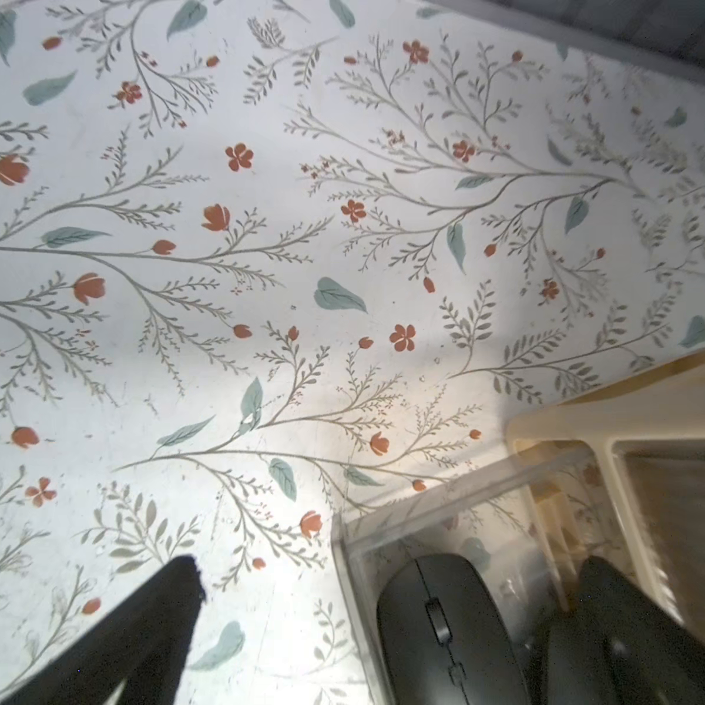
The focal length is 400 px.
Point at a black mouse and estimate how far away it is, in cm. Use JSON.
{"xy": [447, 647], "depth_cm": 17.3}
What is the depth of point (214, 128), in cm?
23.7
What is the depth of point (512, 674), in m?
0.174
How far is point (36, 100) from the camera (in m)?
0.219
